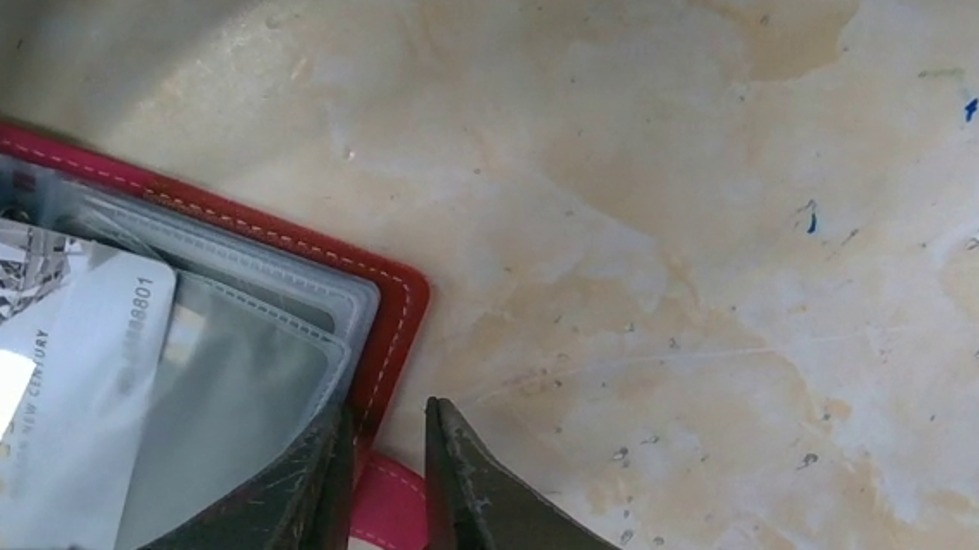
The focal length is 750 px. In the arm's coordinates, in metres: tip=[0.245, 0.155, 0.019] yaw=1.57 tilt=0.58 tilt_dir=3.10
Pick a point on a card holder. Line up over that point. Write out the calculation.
Card holder: at (388, 506)
Spot straight below the gripper: (387, 402)
Offset right in the picture ~ 0.001 m
Offset up in the picture ~ -0.024 m
Picture right, in the arm's axes = (cos(yaw), sin(yaw)) = (cos(1.57), sin(1.57)) = (0.001, 1.000)
Picture up, in the arm's axes = (-sin(yaw), cos(yaw)) = (-1.000, 0.001)
Move = offset right * picture right + offset up * picture up = 0.001 * (0.001, 1.000) + (-0.024) * (-1.000, 0.001) = (0.024, 0.001) m
Goal = tip + move = (0.245, 0.155) + (0.024, 0.001) = (0.269, 0.156) m
Distance to move = sqrt(0.024**2 + 0.001**2) = 0.024 m
Already lined up (within 0.02 m)? 0.024 >= 0.02, so no
